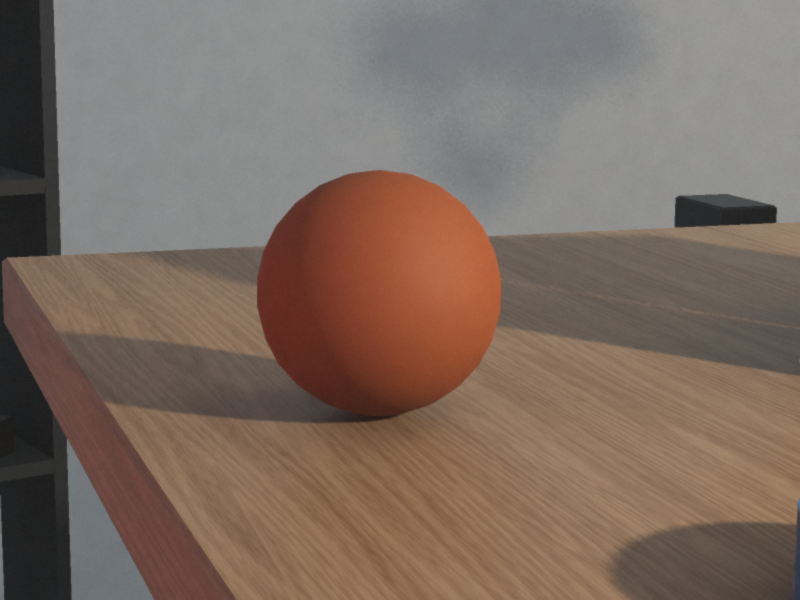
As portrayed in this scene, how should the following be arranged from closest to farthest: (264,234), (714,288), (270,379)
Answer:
(270,379) < (714,288) < (264,234)

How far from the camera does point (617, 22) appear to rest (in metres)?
3.870

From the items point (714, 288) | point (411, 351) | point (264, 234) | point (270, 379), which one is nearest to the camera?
point (411, 351)

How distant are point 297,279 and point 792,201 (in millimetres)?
3573

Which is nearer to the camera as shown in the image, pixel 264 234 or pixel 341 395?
pixel 341 395

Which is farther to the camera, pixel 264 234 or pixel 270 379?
pixel 264 234

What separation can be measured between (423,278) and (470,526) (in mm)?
81

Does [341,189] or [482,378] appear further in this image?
[482,378]

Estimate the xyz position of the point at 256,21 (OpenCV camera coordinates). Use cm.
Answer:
(-34.9, -67.7, 403.7)

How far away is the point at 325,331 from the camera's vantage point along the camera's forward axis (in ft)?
1.392

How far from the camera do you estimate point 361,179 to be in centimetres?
43.9

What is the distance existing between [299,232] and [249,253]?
290 millimetres

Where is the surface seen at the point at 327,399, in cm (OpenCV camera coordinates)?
(-1.9, 2.7, 44.3)

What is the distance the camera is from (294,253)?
430 mm

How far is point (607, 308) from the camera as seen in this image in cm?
60.7

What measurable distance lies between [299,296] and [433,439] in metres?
0.051

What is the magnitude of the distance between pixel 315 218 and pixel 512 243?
1.082 ft

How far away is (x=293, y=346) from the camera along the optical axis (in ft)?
1.420

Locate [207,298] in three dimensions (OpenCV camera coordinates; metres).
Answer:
(-0.072, -0.001, 0.619)

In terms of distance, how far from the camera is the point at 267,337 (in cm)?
44.5

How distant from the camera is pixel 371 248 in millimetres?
422

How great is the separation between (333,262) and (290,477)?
5.8 cm

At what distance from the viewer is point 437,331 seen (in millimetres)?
425
